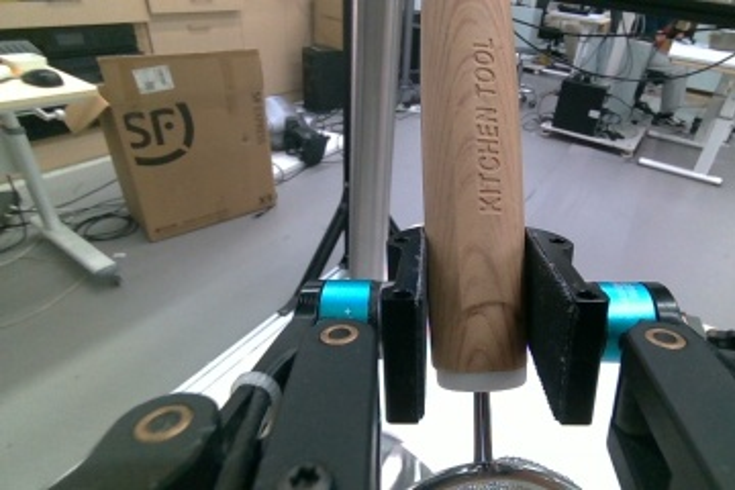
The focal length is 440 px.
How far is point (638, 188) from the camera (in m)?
2.710
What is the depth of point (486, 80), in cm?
9.6
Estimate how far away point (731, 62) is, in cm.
267.0
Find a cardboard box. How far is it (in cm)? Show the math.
Position in the image: (184, 127)
Edge pixels: (176, 55), (196, 228)
Size in pixels = √((196 - 176)² + (228 - 55)²) = 174 px
Actual size ≈ 66.8 cm
Distance = focal length · actual size / size in pixels = 440 · 66.8 / 174 = 168.9 cm
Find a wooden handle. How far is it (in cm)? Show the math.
Position in the image: (470, 115)
Edge pixels: (426, 197), (522, 193)
Size in pixels = √((522 - 426)² + (197 - 193)²) = 96 px
Actual size ≈ 2.1 cm
Distance = focal length · actual size / size in pixels = 440 · 2.1 / 96 = 9.6 cm
